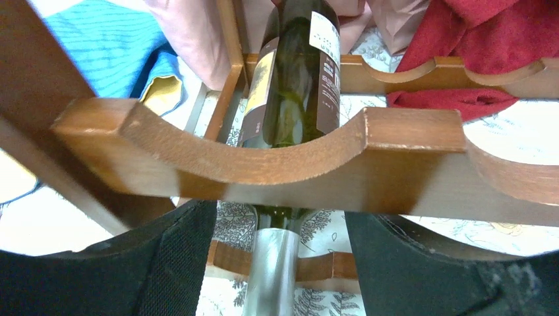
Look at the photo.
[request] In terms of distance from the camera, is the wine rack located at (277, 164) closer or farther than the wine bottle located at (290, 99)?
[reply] Closer.
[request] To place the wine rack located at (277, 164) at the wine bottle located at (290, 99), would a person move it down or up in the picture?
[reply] Up.
